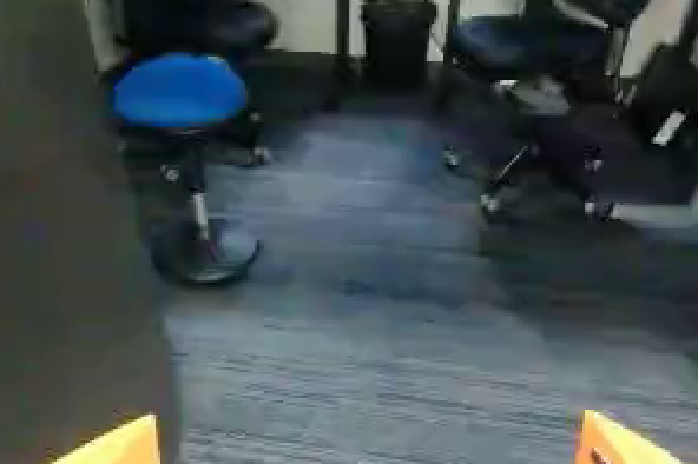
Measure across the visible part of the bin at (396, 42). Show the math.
Physical span: about 30.9 cm
Edge pixels: (366, 42), (427, 42)
Apparent span = 427 - 366 = 61 px
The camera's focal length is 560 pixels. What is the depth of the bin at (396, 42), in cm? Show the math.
Distance from the camera = focal length * physical span / apparent span = 560 * 30.9 / 61 = 283.7 cm
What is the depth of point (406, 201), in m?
2.069
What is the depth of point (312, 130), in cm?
251.0
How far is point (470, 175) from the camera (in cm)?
223.4
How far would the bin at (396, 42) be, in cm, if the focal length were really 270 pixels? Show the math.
Distance from the camera = focal length * physical span / apparent span = 270 * 30.9 / 61 = 136.8 cm
